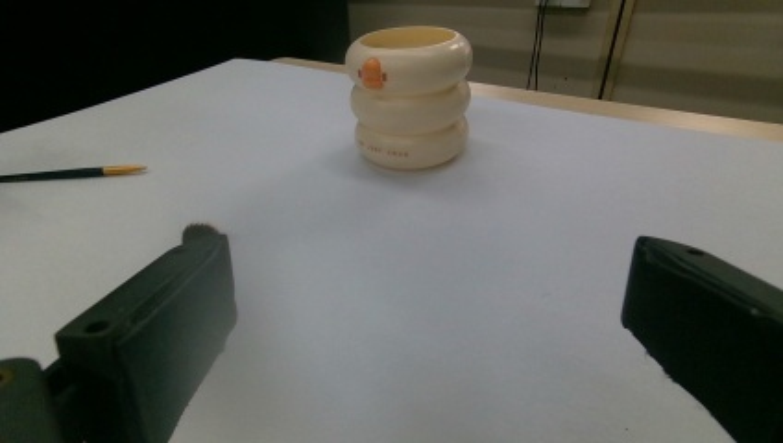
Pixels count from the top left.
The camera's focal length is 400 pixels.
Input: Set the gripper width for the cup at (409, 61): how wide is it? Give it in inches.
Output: approximately 3.8 in
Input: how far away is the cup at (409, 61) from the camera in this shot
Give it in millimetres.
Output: approximately 291 mm
